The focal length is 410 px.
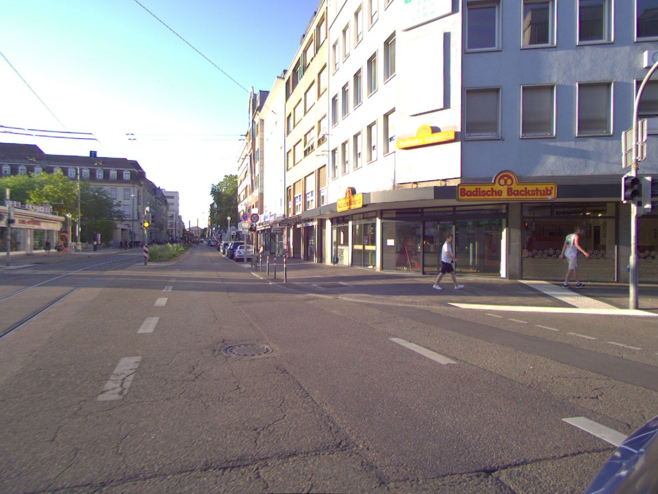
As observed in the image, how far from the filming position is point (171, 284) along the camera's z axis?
13.9 metres

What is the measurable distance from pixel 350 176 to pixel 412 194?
27.5 ft

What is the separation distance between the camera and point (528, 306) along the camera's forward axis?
33.3ft

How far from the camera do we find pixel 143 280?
15.0 metres

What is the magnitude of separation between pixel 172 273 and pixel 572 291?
15834 mm

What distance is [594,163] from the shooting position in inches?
572

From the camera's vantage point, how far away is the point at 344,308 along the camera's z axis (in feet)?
31.1

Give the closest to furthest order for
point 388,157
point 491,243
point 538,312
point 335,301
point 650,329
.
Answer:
point 650,329 < point 538,312 < point 335,301 < point 388,157 < point 491,243

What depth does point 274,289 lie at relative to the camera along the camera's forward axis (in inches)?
515

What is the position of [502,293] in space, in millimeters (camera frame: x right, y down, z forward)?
(4908, 1265, 11918)

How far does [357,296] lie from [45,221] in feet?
136

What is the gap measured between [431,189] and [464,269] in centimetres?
668

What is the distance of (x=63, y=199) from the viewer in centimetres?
4880

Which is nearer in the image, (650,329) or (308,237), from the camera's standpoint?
(650,329)

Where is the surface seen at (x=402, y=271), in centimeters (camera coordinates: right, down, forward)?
(304, 98, 1724)

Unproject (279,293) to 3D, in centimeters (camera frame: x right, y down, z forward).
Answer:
(-150, 133, 1217)

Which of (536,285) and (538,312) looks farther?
(536,285)

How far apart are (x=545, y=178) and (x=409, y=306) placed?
8.14 metres

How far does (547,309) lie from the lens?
9.87 m

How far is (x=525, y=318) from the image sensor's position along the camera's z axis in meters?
8.57

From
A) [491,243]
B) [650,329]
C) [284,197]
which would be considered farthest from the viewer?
[284,197]

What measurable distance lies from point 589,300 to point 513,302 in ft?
6.44

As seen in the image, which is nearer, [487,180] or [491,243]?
[487,180]
